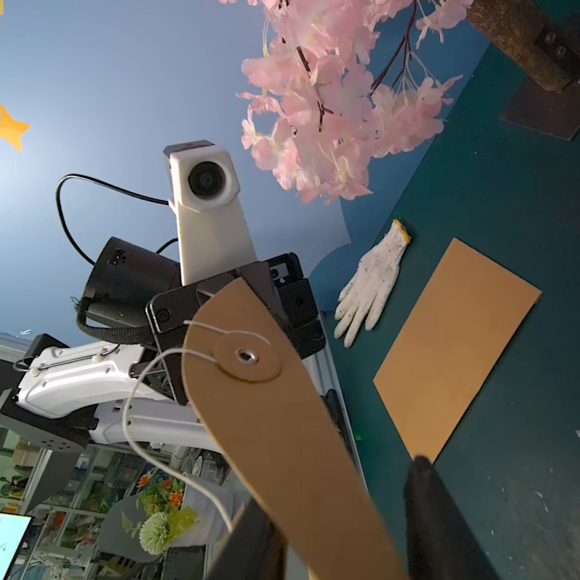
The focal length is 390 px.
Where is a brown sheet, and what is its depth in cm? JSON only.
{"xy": [476, 299], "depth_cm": 47.7}
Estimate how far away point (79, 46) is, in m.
0.598
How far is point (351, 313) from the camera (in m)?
0.725
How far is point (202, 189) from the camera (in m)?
0.214
